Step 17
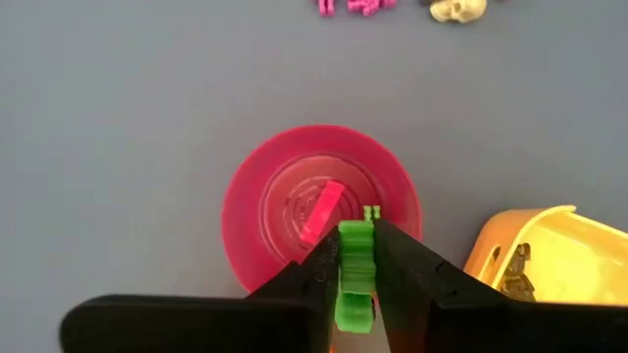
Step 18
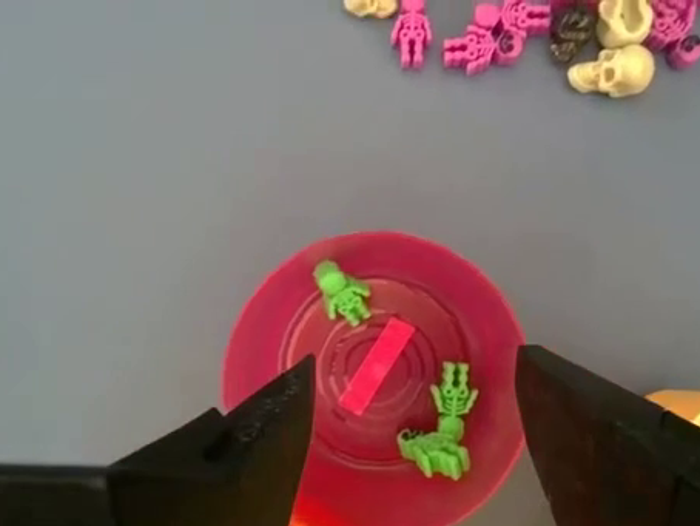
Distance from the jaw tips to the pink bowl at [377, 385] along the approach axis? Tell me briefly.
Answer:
Looks like 10.3 cm.
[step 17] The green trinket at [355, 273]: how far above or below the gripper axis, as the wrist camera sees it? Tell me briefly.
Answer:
Should be 0.5 cm down.
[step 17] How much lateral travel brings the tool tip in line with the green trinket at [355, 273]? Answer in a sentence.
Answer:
That's 0.2 cm right.
